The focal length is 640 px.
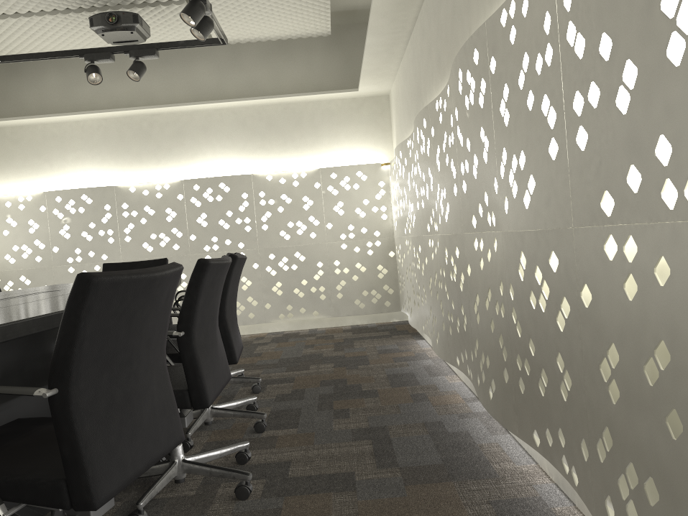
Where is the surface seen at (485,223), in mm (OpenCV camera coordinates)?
(506, -122, 2279)

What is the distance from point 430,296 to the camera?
3681 millimetres

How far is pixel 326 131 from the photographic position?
18.6ft

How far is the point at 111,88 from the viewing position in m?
5.63

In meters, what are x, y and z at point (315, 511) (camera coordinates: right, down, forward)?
(-0.08, 0.73, 1.84)

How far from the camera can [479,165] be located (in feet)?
7.35

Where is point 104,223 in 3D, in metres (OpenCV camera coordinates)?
(-2.07, -0.30, 5.52)

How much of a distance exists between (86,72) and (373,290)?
9.63ft

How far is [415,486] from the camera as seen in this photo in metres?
1.95

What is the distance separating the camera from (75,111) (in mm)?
5631

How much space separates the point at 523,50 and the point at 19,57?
3.48 m

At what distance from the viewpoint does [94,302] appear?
3.91 ft

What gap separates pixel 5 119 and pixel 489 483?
5.13 metres

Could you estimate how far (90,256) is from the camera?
5.55 meters

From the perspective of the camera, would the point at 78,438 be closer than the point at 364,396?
Yes

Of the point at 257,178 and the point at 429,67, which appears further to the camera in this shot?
the point at 257,178

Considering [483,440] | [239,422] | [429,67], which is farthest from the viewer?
[429,67]

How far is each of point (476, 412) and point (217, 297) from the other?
1.26 metres

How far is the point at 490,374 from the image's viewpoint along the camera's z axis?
2.26 metres

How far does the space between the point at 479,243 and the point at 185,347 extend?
3.77ft

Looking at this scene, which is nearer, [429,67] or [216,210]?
[429,67]

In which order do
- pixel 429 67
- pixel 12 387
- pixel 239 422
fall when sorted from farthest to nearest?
pixel 429 67 → pixel 239 422 → pixel 12 387

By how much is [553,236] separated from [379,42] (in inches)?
117
